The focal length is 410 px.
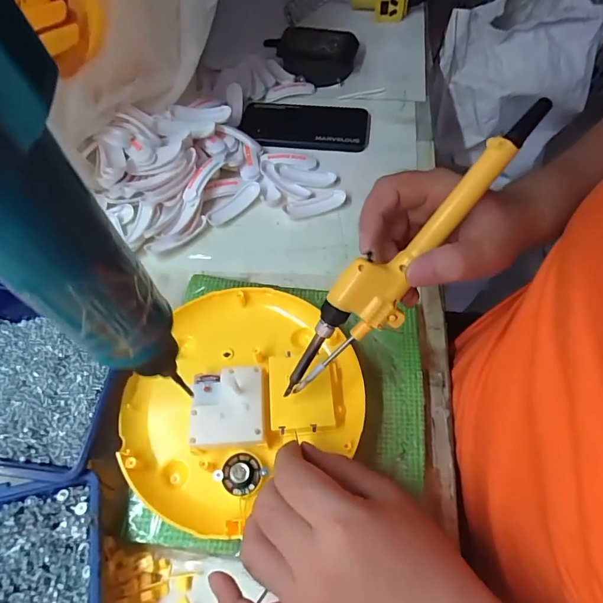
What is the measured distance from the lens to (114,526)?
11.89 inches

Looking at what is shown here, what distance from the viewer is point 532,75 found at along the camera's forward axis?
68.6 cm

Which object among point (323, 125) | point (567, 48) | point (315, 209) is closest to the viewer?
point (315, 209)

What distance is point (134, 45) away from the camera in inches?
19.00

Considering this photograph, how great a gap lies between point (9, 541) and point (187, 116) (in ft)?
1.41

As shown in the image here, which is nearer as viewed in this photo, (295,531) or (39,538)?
(295,531)

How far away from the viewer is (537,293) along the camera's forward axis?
11.37 inches

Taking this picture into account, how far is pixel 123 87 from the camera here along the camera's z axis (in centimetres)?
45.8

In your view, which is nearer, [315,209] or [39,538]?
[39,538]

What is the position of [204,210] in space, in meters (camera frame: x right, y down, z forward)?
(-0.109, -0.103, 0.458)

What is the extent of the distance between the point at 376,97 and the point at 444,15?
200.5 centimetres

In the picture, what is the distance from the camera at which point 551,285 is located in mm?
274

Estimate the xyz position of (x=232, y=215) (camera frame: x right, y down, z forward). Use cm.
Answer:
(-7.6, -9.4, 44.8)

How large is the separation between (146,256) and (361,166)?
0.27 meters

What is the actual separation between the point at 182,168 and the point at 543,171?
1.114 ft

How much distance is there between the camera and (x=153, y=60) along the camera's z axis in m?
0.50

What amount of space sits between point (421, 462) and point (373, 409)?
0.167 feet

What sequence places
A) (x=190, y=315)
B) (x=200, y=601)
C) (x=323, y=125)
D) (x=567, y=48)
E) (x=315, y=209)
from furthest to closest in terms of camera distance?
(x=567, y=48), (x=323, y=125), (x=315, y=209), (x=190, y=315), (x=200, y=601)

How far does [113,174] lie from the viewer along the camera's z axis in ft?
1.39

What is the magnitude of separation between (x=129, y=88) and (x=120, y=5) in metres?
0.08

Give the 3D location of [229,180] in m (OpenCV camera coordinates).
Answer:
(-0.082, -0.138, 0.465)

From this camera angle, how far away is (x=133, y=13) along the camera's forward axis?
44.8 centimetres

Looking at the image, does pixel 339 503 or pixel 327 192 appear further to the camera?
pixel 327 192
